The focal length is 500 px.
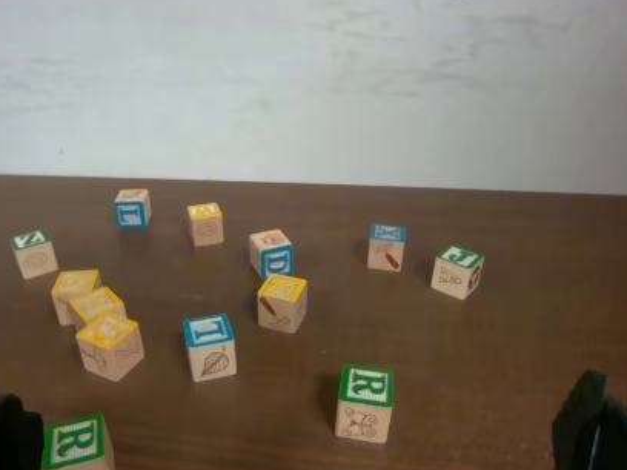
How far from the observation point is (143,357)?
34.5 cm

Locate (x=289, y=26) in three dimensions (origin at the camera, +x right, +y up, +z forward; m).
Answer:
(-0.027, 0.225, 0.542)

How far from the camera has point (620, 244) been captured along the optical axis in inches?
20.29

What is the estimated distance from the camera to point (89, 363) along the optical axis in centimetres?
32.7

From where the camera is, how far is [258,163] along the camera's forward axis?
24.36 inches

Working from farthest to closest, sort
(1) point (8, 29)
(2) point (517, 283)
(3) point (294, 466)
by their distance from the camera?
(1) point (8, 29)
(2) point (517, 283)
(3) point (294, 466)

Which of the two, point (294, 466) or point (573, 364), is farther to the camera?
point (573, 364)

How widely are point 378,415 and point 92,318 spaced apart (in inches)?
8.00

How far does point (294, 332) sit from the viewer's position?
0.38m

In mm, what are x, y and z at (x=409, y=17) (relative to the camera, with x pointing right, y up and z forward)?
(100, 229, 536)

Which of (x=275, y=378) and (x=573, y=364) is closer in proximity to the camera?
(x=275, y=378)

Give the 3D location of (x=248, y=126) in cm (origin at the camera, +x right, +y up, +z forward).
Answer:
(-7.9, 13.0, 59.6)

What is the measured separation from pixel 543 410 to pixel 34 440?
314 mm

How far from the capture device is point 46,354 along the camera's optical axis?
1.129 ft

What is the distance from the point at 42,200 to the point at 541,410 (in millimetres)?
545

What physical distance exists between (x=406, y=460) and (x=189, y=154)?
1.484ft

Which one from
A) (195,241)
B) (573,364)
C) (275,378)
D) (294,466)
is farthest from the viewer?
(195,241)

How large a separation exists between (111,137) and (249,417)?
43.7 centimetres

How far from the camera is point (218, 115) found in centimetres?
59.0

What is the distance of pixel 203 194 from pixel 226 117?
0.10 m

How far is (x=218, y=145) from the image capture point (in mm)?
608

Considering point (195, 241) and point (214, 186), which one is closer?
point (195, 241)

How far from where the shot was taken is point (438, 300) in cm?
42.1
